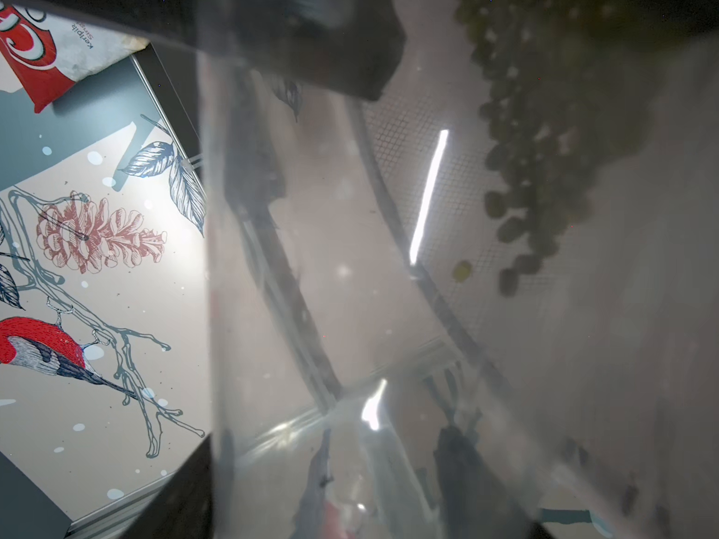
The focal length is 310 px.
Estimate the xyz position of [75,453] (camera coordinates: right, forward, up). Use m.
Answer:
(-0.510, 0.511, -0.309)

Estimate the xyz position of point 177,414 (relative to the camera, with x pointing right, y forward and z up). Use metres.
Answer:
(-0.334, 0.542, -0.247)

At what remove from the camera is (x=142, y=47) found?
29.9 centimetres

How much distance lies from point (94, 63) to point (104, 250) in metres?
0.239

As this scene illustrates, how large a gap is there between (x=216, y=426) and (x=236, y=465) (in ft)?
0.200

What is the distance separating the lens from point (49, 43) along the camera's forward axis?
0.915 feet

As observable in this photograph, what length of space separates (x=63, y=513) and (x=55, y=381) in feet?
0.901

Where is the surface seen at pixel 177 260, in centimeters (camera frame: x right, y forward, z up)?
(-28.6, 45.9, 1.4)

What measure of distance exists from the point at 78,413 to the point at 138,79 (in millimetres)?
518

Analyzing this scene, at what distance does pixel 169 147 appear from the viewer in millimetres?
407

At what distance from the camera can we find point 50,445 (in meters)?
0.494

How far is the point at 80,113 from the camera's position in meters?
0.363

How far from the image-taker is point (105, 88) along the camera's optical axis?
36.3 centimetres

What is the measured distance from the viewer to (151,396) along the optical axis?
0.518 metres

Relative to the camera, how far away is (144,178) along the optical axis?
410 mm

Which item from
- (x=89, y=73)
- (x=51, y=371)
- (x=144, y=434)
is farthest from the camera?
(x=144, y=434)

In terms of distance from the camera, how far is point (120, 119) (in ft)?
1.244

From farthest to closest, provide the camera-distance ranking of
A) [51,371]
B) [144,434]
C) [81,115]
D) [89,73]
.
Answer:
[144,434] > [51,371] > [81,115] > [89,73]

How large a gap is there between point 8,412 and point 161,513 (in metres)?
0.692

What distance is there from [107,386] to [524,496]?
0.635 metres

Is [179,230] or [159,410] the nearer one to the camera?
[179,230]

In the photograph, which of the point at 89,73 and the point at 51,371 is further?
the point at 51,371

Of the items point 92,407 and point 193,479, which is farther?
point 92,407
